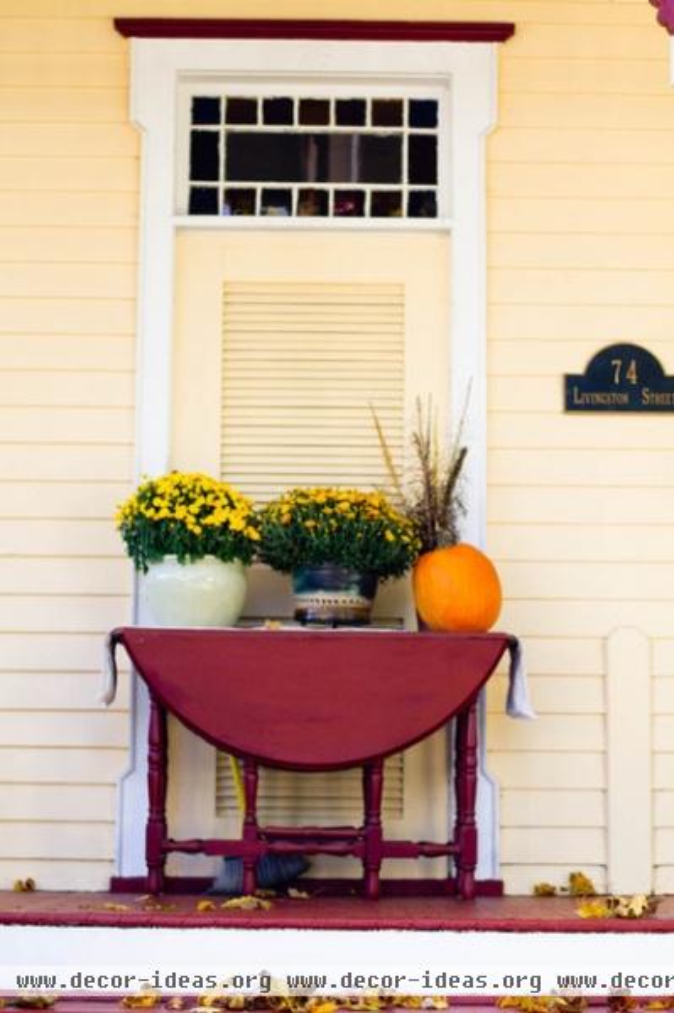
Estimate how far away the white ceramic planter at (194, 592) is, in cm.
544.5
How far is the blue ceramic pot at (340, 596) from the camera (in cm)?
550.8
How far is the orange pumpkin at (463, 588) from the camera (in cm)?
546.5
